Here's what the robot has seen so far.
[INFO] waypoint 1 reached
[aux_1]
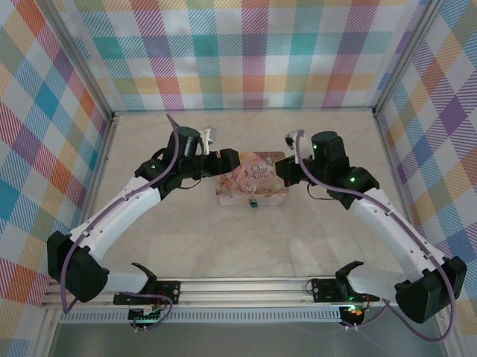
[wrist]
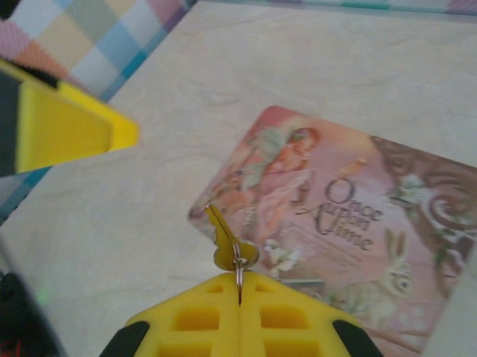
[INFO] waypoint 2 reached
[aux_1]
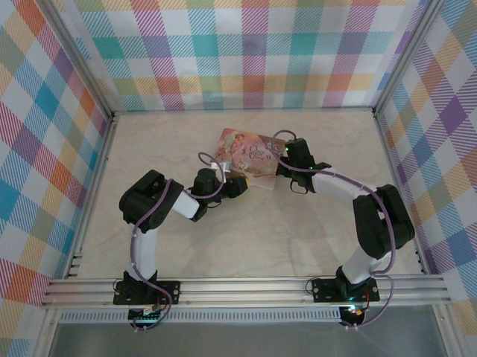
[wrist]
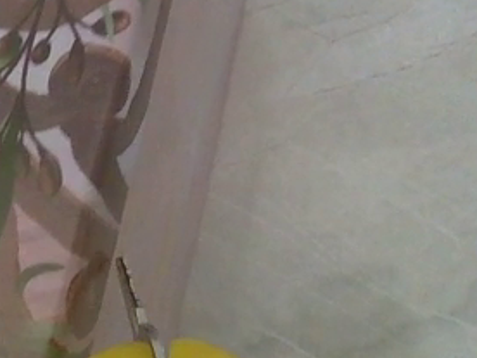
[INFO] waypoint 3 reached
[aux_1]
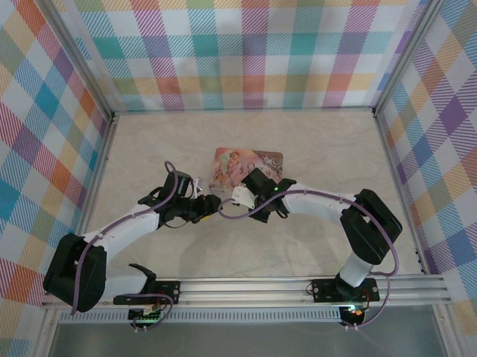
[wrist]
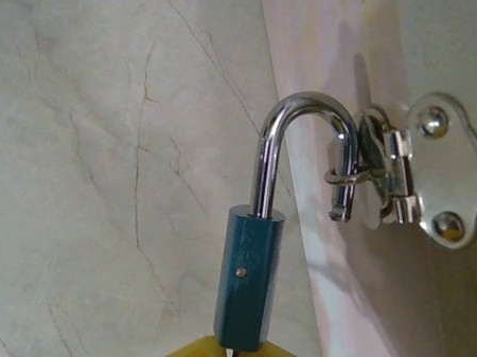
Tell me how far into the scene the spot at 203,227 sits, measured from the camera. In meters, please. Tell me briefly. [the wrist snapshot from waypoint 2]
0.183 m or so.
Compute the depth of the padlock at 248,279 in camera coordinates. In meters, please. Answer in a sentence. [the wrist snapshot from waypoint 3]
The padlock at 248,279 sits about 0.076 m away.
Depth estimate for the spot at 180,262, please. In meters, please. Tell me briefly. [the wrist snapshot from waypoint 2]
Approximately 0.165 m.
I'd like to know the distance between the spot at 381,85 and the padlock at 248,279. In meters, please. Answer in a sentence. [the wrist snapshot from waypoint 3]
It comes to 0.042 m.
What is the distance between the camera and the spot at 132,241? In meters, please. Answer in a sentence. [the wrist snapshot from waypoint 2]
It's roughly 0.120 m from the lens.
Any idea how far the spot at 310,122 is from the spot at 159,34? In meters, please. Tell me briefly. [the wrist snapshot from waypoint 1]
Close to 0.626 m.
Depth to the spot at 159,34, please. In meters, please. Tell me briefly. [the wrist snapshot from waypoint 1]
Looks like 0.781 m.
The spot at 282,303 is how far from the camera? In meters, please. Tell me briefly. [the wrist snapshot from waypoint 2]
Close to 0.178 m.
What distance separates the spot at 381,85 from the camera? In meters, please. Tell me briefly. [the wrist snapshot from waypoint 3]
Approximately 0.076 m.
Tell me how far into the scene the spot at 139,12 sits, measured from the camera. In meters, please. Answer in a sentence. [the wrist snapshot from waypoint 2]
The spot at 139,12 sits about 0.110 m away.
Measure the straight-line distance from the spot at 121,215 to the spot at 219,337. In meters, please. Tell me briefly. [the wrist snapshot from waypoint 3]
About 0.060 m apart.
